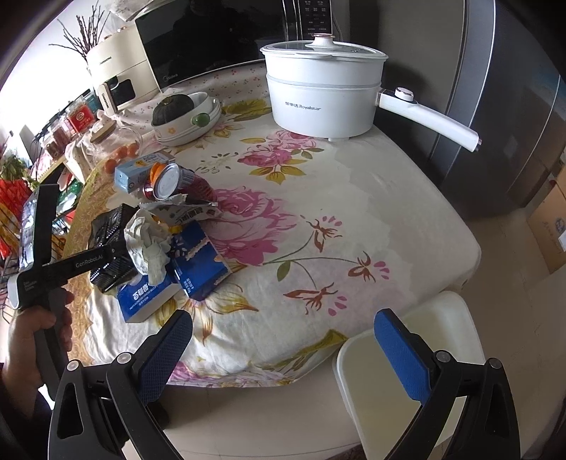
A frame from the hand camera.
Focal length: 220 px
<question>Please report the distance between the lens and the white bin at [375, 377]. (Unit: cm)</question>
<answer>I'd estimate 31.5 cm.</answer>
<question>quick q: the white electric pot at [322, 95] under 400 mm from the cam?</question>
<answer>Yes.</answer>
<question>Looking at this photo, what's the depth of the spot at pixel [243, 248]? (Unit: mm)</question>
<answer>That's 267 mm.</answer>
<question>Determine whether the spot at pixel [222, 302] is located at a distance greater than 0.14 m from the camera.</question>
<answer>Yes.</answer>
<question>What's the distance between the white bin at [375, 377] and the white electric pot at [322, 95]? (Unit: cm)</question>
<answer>That's roughly 48.4 cm.</answer>
